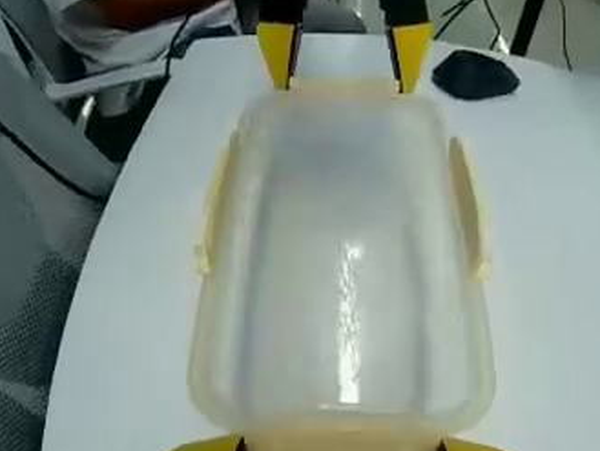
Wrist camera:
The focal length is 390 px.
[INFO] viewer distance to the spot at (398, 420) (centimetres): 18
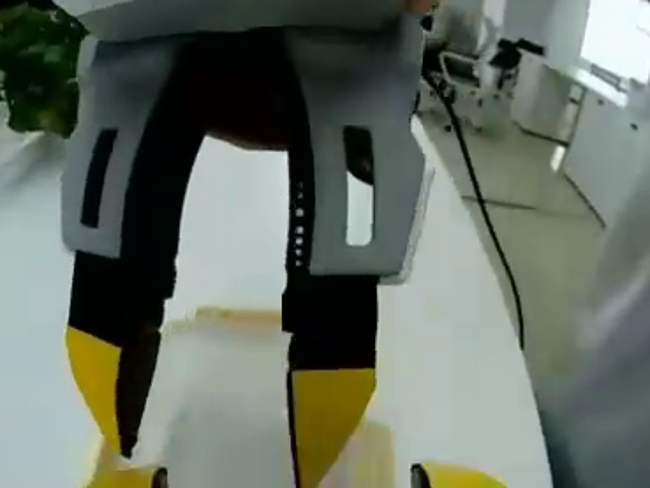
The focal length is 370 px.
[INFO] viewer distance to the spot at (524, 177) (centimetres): 247
